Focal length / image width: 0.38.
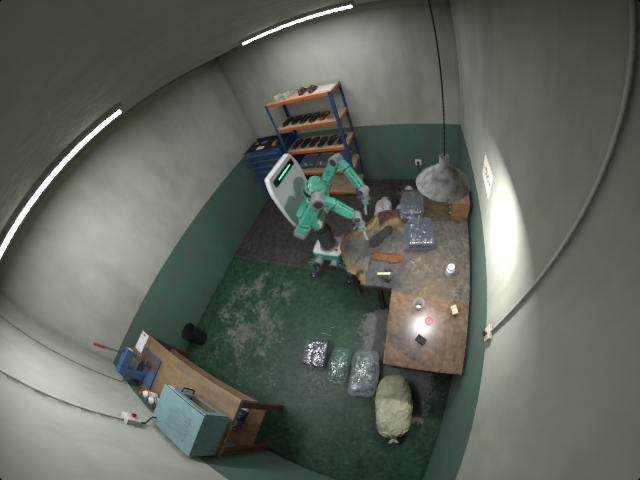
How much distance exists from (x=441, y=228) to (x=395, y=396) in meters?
1.51

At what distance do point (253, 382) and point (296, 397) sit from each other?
517mm

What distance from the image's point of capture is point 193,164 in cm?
264.2

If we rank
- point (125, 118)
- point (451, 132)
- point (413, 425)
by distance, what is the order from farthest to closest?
point (451, 132)
point (125, 118)
point (413, 425)

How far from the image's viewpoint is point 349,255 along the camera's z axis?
2.21 meters

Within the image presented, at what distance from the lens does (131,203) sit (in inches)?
76.98

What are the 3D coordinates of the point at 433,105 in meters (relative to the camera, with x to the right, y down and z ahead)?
(1.349, -1.598, 2.326)

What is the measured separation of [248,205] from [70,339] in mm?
3117

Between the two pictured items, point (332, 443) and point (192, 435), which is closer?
point (192, 435)

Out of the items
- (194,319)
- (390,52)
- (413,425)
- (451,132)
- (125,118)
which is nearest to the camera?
(413,425)

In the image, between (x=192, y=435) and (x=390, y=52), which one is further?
(x=390, y=52)

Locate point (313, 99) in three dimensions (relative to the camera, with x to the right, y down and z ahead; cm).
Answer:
(-8.6, -185.7, 280.5)

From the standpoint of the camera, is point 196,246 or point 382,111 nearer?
point 382,111

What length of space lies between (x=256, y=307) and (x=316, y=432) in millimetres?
1600

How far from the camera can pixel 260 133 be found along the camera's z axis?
11.609ft

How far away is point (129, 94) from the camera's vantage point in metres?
0.97

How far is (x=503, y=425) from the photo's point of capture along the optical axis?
48.9 centimetres

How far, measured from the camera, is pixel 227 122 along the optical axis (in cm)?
303.3

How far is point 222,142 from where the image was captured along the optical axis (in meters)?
3.02

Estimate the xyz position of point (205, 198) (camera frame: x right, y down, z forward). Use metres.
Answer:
(-1.510, -0.547, 2.893)

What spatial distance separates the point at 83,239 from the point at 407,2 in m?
3.91

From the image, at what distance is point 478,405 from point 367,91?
3.13 m

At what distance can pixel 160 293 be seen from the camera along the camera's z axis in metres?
2.34
